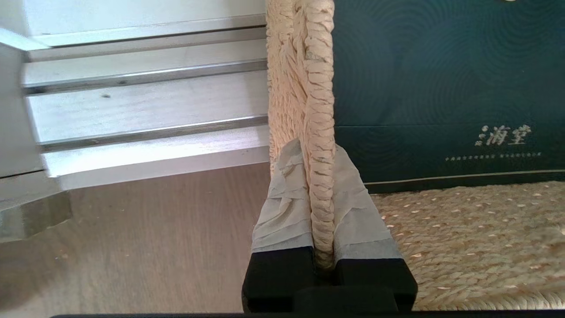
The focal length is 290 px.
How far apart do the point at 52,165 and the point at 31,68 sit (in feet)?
0.208

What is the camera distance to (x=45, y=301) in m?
0.318

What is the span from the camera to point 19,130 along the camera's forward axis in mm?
174

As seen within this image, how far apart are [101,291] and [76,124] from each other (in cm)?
22.8

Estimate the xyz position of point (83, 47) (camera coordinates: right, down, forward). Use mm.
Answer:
(-131, -76, 188)

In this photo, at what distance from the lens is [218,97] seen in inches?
7.82

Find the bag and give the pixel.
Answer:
(445, 83)

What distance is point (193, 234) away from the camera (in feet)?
1.071

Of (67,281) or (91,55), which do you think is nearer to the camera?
(91,55)

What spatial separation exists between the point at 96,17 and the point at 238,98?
0.329 ft

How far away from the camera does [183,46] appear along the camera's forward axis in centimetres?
19.4

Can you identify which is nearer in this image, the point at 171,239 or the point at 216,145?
the point at 216,145

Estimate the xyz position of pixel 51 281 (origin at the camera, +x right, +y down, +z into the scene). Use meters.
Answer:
(-0.254, 0.129, 0.315)

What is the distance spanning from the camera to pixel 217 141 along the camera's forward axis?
0.205m

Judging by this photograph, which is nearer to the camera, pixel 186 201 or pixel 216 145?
pixel 216 145

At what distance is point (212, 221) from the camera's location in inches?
12.85

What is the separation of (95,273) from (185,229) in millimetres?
112

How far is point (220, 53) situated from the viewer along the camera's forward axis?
0.196m
